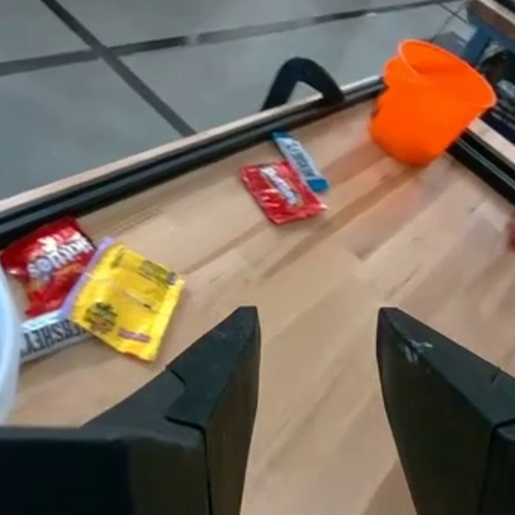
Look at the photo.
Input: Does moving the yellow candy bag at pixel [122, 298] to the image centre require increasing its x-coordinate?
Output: Yes
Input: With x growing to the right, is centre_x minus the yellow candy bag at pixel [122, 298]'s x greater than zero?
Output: Yes
